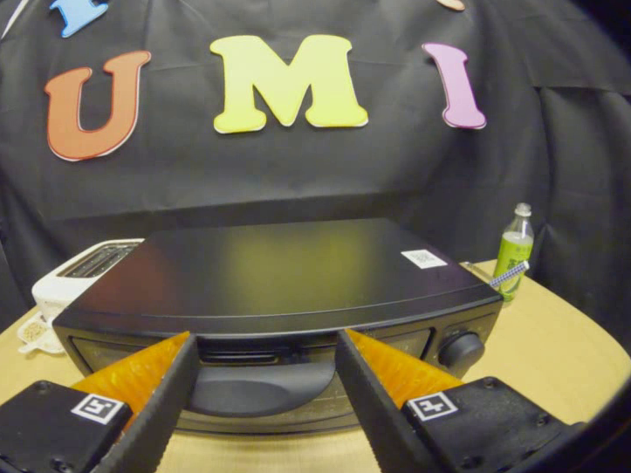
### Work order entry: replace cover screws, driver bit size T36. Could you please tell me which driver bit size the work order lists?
The work order lists driver bit size T36.

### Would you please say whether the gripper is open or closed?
The gripper is open, with its fingers spread apart.

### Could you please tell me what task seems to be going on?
The gripper seems to be reaching for the handle on the front of the black appliance, perhaps to open it.

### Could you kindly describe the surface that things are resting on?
A light wood-toned tabletop

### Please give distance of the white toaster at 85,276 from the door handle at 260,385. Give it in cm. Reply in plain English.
The real-world distance between the white toaster at 85,276 and the door handle at 260,385 is approximately 28.9cm.

